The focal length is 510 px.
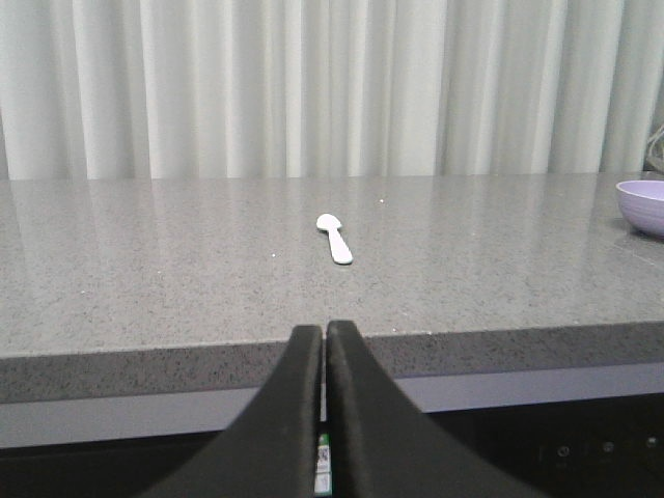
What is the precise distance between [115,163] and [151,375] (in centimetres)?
69.5

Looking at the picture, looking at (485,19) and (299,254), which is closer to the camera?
(299,254)

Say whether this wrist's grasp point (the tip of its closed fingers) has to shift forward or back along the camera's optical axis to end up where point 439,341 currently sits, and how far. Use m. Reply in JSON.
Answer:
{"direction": "forward", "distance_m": 0.300}

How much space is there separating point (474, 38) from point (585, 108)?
28.4 centimetres

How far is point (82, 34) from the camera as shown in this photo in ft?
2.97

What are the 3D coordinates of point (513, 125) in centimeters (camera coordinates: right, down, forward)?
(39.8, -21.2, 106.9)

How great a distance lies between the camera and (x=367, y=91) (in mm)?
993

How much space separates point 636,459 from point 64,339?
1.760 ft

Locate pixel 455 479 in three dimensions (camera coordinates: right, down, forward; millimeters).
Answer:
(16, 30, 62)

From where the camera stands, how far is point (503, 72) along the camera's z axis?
1026mm

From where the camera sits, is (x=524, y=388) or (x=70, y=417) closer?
(x=70, y=417)

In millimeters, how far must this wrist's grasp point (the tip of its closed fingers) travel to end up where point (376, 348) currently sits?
306

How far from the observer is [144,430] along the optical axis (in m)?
0.42

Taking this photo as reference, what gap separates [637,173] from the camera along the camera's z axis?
3.555 feet

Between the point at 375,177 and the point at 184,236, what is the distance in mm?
469

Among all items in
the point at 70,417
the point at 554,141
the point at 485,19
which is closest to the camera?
the point at 70,417

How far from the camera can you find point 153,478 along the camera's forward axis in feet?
1.43

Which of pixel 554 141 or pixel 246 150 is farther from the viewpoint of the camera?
pixel 554 141

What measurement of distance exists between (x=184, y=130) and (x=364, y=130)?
0.35 m

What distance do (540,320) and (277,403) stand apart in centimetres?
40.9

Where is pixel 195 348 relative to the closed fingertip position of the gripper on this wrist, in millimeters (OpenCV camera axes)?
(-96, 62, 275)

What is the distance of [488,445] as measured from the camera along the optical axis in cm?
47.3

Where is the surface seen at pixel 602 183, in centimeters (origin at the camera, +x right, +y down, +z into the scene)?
(53.7, -8.5, 98.9)

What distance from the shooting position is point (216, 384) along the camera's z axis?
40.7 centimetres

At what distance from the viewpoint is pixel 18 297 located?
47.3 cm

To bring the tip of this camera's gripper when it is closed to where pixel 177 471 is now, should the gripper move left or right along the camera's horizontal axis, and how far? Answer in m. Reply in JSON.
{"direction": "left", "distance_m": 0.018}

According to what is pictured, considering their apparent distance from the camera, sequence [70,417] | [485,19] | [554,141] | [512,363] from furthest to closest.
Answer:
[554,141] > [485,19] > [512,363] > [70,417]
